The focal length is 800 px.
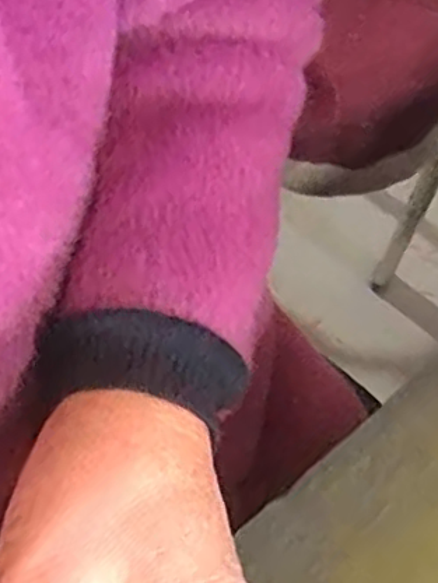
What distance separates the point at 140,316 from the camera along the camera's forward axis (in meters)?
0.229

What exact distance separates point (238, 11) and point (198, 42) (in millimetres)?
22

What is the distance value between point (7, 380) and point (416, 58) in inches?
22.18

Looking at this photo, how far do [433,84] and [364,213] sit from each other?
46.4 cm

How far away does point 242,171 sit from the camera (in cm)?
26.8

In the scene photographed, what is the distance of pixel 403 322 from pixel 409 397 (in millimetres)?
814

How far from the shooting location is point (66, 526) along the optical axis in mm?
199

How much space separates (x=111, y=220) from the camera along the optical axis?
0.250 m

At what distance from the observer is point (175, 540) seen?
20.4 centimetres

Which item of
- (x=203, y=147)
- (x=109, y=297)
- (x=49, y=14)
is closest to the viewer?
(x=49, y=14)

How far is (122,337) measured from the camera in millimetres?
226

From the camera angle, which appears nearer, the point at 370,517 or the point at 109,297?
the point at 109,297

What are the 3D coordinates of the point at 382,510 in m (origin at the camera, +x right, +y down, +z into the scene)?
(0.058, 0.078, 0.287)

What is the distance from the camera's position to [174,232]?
244 millimetres

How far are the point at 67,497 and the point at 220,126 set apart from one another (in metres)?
0.132

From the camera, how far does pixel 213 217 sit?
10.04 inches

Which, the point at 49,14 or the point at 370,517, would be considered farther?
the point at 370,517

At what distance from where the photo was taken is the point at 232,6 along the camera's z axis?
28.7 centimetres

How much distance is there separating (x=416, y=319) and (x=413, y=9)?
1.607ft

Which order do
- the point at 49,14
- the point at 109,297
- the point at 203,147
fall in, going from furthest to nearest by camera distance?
1. the point at 203,147
2. the point at 109,297
3. the point at 49,14

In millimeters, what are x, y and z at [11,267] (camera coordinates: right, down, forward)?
(-57, -7, 221)

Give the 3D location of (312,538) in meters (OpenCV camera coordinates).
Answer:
(0.033, 0.087, 0.284)
